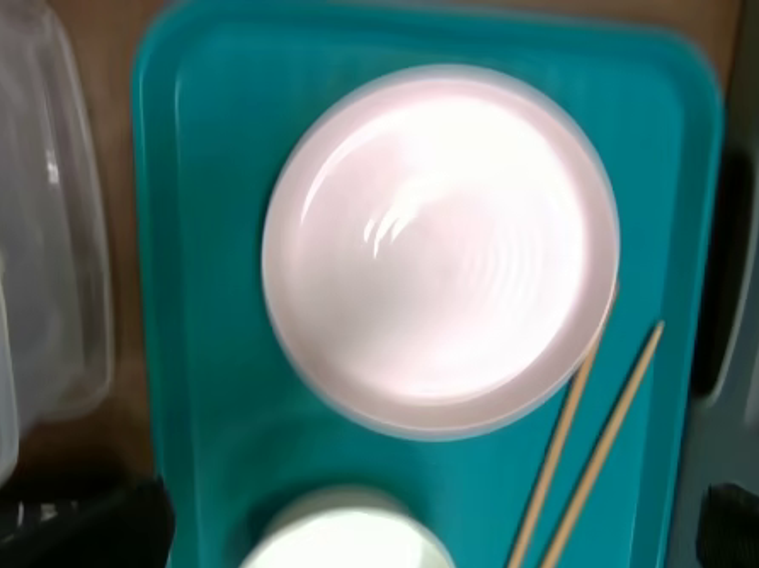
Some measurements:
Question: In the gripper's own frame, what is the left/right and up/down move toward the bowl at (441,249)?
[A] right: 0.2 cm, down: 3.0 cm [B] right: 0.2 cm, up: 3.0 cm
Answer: A

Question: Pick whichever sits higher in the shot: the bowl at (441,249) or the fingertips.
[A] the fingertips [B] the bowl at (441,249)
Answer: B

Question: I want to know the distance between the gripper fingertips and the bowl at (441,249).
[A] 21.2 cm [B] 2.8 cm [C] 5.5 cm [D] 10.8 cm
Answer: A

